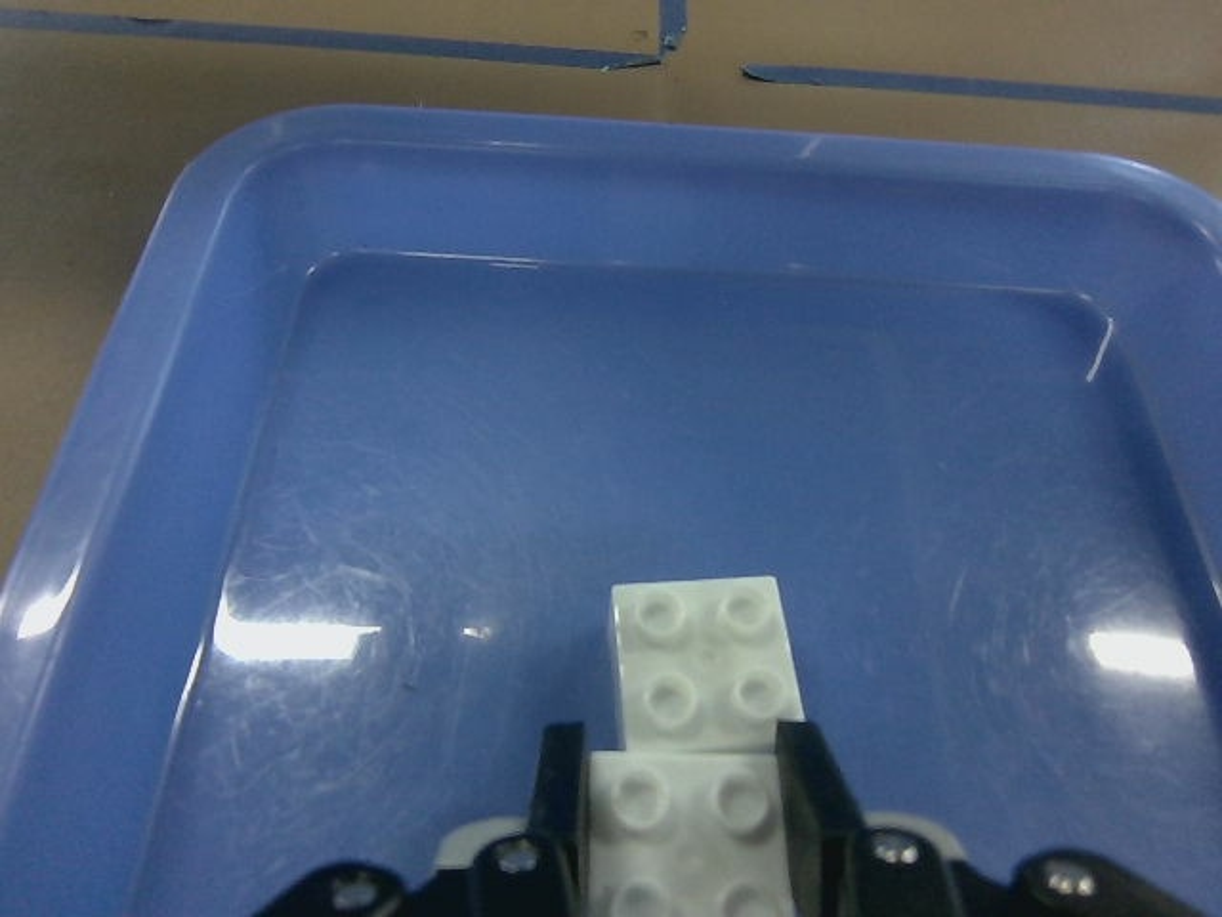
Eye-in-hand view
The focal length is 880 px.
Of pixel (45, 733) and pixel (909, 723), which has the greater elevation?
pixel (45, 733)
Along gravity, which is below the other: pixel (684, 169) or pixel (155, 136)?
pixel (155, 136)
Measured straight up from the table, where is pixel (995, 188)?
3.0 cm
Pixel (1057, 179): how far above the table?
3.2 cm
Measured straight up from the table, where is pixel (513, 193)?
2.1 cm
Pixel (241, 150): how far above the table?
3.3 cm
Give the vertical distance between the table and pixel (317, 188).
2.2 cm
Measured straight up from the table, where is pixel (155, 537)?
2.0 cm
